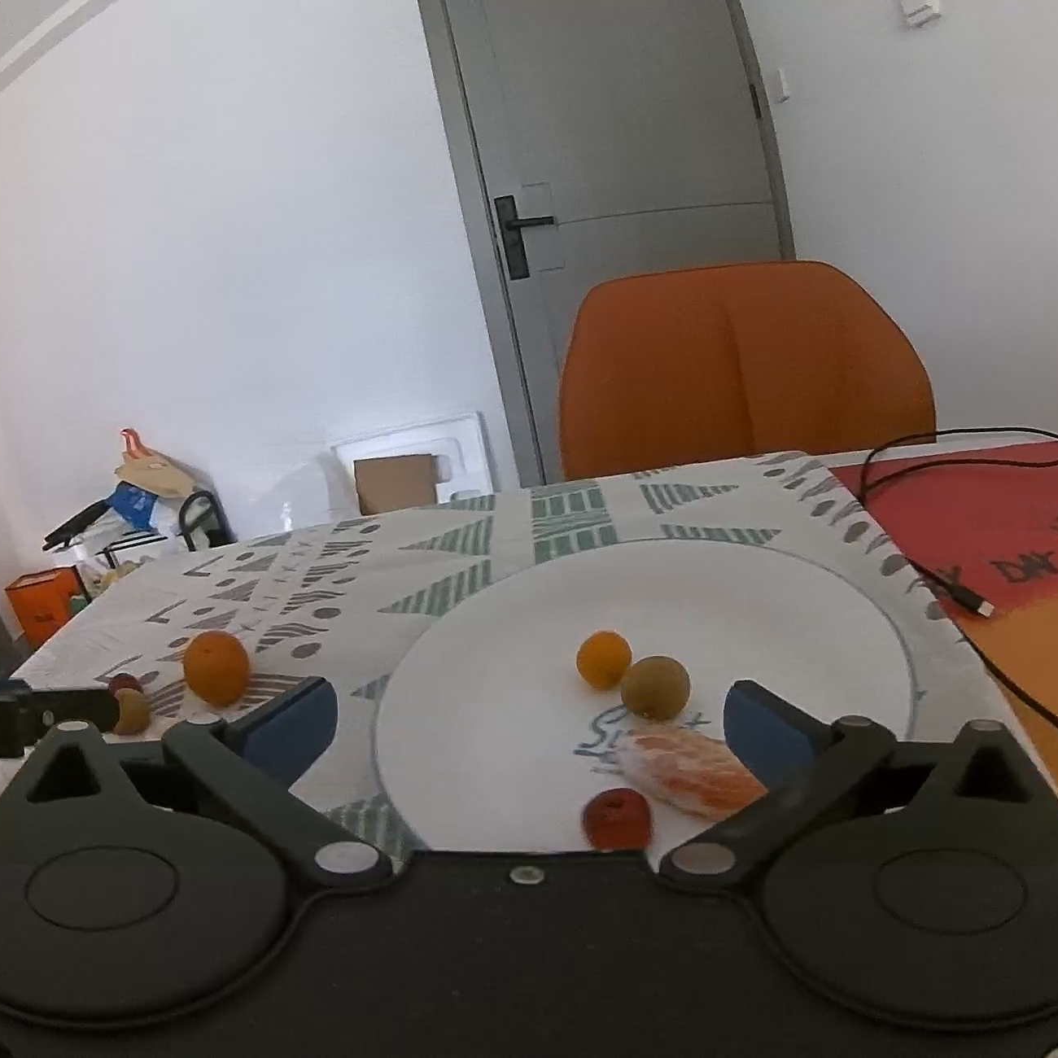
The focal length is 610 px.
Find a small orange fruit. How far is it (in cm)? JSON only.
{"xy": [604, 657], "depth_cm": 25.9}
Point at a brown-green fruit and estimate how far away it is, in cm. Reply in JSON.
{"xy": [654, 688], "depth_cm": 24.0}
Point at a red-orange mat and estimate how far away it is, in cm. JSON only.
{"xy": [1039, 554], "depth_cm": 28.4}
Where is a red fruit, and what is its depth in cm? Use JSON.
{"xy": [616, 816], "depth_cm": 18.3}
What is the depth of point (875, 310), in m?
0.64
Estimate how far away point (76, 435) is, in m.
1.79
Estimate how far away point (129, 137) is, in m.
1.34
